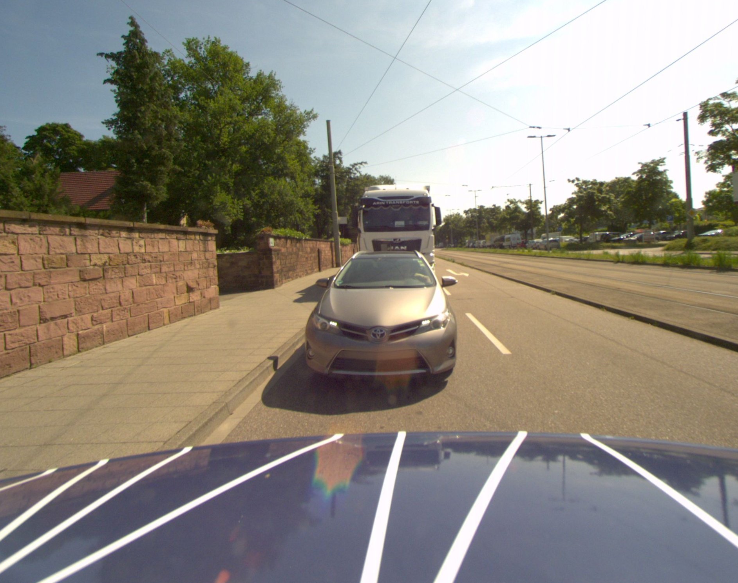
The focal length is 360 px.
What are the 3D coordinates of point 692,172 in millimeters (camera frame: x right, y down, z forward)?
(24426, -8833, 23824)

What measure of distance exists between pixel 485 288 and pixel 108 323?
425 inches

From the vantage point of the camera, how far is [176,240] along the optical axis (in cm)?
779

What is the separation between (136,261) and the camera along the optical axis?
6.71 metres

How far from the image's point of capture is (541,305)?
913 centimetres

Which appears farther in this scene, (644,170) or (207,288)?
(644,170)

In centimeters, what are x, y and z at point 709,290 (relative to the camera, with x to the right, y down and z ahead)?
(915, 1, 877)

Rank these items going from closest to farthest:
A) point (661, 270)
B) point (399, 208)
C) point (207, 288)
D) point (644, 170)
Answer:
point (207, 288) → point (399, 208) → point (661, 270) → point (644, 170)

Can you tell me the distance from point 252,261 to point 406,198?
21.4ft

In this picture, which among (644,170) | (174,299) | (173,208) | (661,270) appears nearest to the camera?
(174,299)

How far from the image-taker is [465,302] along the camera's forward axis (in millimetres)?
10049

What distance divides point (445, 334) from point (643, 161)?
1878 inches

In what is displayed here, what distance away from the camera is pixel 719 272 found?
1144 cm

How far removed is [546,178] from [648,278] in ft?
61.7

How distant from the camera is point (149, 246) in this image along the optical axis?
22.9 ft

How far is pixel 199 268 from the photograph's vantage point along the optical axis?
8.65 meters

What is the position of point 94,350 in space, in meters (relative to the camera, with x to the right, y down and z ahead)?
(-4.06, 0.84, 5.91)

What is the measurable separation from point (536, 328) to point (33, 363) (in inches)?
301

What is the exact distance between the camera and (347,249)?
31.5m

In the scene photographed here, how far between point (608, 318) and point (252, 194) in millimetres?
27547

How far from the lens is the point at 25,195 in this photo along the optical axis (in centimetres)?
2216

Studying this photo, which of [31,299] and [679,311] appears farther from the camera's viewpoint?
[679,311]

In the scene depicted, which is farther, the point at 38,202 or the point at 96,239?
the point at 38,202
